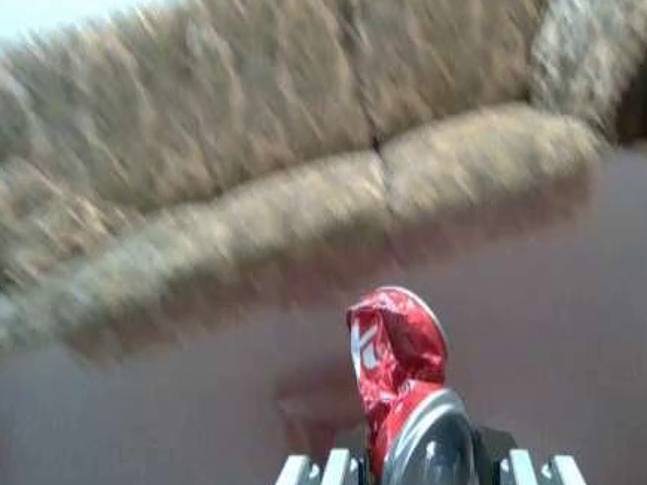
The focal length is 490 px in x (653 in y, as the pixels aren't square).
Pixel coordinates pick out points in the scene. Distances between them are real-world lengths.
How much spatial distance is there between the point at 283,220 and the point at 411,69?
0.678 metres

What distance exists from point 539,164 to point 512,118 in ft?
0.978

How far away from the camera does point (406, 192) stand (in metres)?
1.084

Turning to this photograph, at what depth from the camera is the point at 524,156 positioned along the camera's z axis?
103.5 centimetres

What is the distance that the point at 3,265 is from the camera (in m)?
1.371

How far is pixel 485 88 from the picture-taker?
1.512 m

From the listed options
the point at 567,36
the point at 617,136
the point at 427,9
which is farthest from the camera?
the point at 427,9

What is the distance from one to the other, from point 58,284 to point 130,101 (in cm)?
60.6

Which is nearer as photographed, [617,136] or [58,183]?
[617,136]

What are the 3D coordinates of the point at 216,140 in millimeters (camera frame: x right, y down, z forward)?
(-341, -246, 1659)

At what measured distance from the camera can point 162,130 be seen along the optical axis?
168.2 cm

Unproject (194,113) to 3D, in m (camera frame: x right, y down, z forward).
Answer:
(-0.413, -0.311, 1.672)

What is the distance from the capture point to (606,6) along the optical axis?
1.111 meters

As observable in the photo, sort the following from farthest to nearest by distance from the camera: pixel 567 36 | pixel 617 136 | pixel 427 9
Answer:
pixel 427 9 > pixel 567 36 > pixel 617 136

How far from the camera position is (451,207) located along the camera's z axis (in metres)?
1.012

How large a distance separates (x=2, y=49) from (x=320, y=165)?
108.1 centimetres

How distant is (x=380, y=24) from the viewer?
1560 millimetres

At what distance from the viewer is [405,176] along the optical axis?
45.40 inches

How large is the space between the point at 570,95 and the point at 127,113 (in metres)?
1.354

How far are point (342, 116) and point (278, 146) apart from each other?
0.219 metres

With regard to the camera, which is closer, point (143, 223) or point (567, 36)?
point (567, 36)

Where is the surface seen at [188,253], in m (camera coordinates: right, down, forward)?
(-0.303, 0.021, 1.153)

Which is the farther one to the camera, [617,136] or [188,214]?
[188,214]
